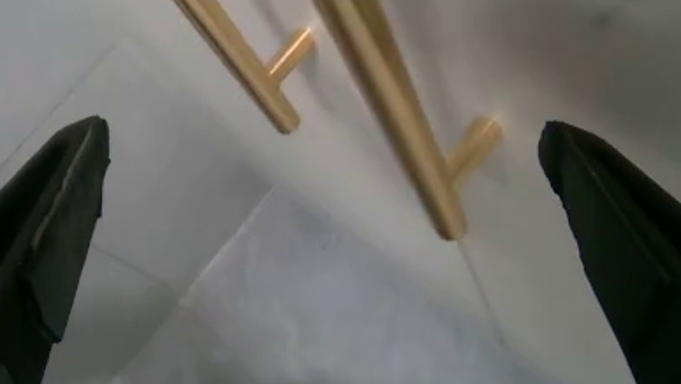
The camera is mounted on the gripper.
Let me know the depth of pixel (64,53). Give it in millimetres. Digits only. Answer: 517
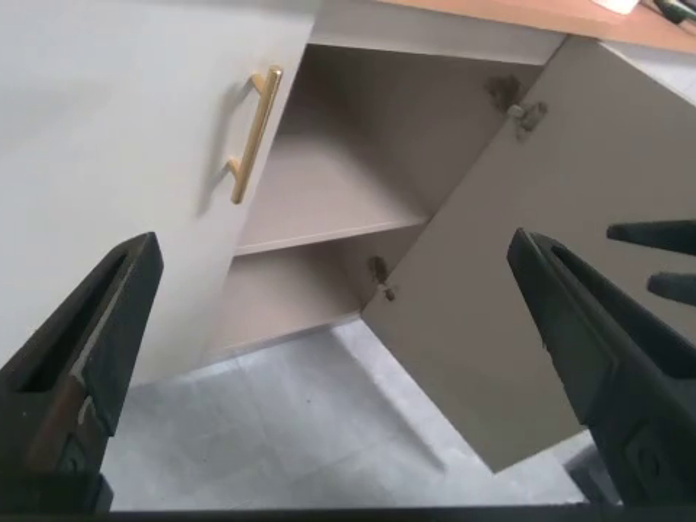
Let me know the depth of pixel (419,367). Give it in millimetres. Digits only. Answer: 927
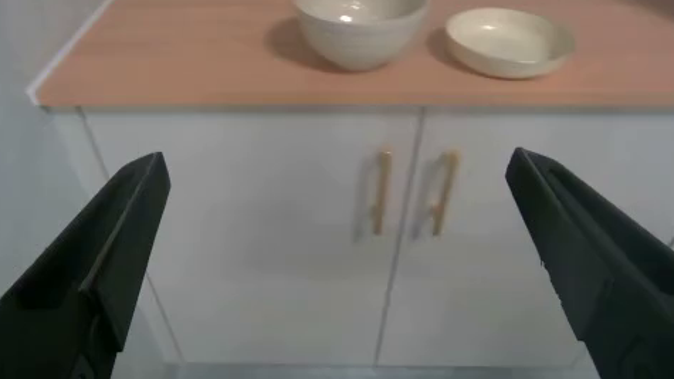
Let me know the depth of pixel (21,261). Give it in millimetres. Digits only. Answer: 393
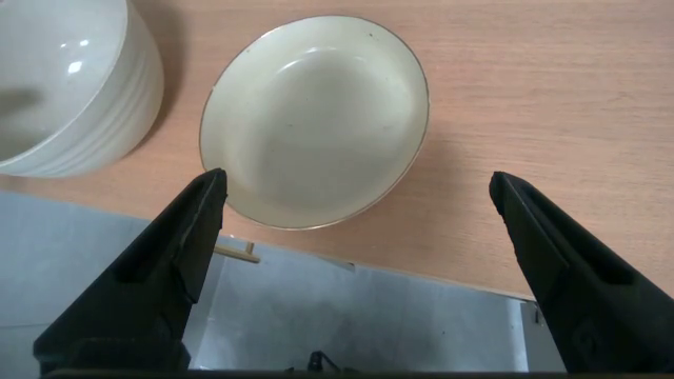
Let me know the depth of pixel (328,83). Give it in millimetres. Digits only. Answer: 250
